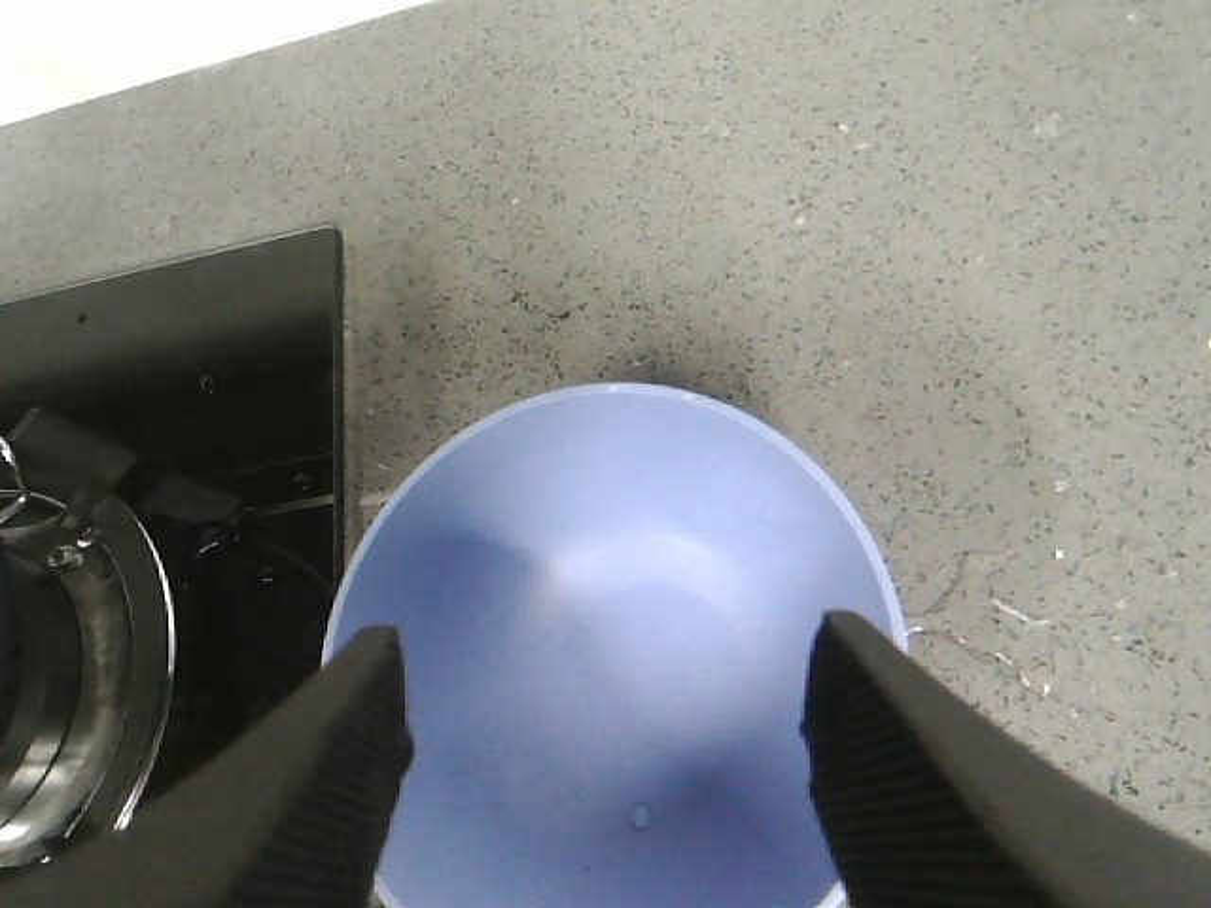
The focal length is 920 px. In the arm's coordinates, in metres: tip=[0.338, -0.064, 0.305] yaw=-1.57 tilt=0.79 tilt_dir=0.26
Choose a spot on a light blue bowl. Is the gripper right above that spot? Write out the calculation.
Light blue bowl: at (608, 572)
Spot straight below the gripper: (766, 758)
Gap right in the image ≈ -0.047 m
Gap up in the image ≈ 0.060 m
Image right, in the arm's axes = (cos(yaw), sin(yaw)) = (cos(-1.57), sin(-1.57)) = (0.001, -1.000)
Image up, in the arm's axes = (-sin(yaw), cos(yaw)) = (1.000, 0.001)
Move = gap right · image right + gap up · image up = -0.047 · (0.001, -1.000) + 0.060 · (1.000, 0.001) = (0.060, 0.047) m
Goal = tip + move = (0.338, -0.064) + (0.060, 0.047) = (0.398, -0.017) m
Length of the move = √(0.060² + 0.047²) = 0.076 m
Lined up (within 0.02 m)? 0.076 ≥ 0.02, so no
